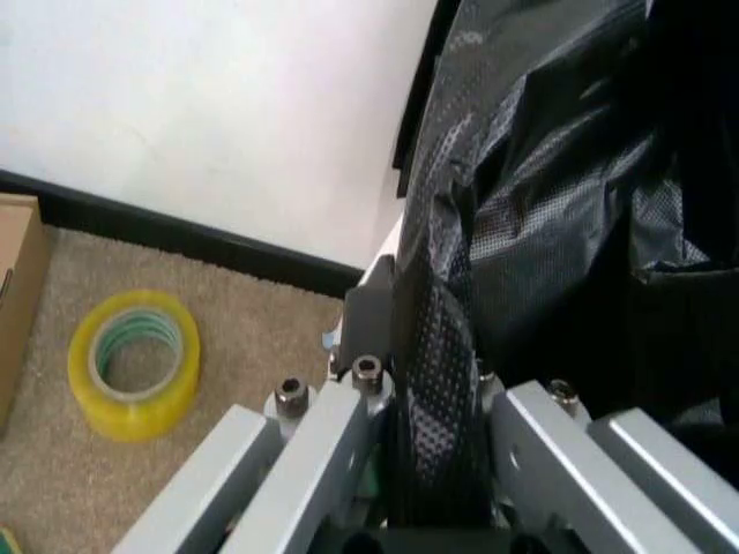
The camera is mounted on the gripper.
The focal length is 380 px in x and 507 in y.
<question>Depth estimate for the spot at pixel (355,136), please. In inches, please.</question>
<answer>17.0 inches</answer>
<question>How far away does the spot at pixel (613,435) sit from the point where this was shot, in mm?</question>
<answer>78 millimeters</answer>
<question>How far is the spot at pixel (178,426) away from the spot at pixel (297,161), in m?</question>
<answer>0.265 meters</answer>
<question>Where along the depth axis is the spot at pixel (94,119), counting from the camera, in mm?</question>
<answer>416 millimeters</answer>
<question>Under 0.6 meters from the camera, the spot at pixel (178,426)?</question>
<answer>Yes</answer>
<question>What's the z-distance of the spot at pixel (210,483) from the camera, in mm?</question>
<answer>69 millimeters</answer>
